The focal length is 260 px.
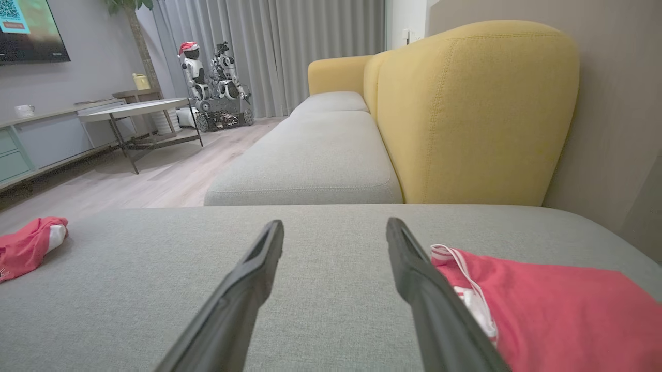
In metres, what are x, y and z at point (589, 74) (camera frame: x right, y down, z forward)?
(0.510, -0.261, 0.472)

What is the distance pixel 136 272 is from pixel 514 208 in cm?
63.5

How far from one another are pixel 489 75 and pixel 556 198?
32.8cm

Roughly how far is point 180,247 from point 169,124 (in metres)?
3.32

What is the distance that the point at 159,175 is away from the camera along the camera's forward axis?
73.34 inches

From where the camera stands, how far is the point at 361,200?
66.5 centimetres

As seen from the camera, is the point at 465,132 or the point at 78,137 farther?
the point at 78,137

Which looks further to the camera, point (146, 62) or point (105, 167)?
point (146, 62)

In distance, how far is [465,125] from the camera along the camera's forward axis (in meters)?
0.51

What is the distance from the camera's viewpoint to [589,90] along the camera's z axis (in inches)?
18.61

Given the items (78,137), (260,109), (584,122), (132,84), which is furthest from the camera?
(260,109)

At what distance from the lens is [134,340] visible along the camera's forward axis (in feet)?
0.86

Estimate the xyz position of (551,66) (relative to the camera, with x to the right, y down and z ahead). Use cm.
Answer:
(41.0, -26.1, 45.4)

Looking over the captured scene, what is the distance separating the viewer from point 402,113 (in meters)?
0.73

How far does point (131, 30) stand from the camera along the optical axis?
9.407 feet

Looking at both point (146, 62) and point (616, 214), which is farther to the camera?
point (146, 62)

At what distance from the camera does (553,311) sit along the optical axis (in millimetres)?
227

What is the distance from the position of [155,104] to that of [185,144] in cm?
70.7

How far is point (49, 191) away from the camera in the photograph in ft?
5.85

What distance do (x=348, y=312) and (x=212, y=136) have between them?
311.7cm

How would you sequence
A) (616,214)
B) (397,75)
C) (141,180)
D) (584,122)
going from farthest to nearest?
(141,180) > (397,75) > (584,122) > (616,214)

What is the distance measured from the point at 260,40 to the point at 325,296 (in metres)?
3.97

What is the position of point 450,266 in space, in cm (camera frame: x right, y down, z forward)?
(14.2, 7.1, 30.1)
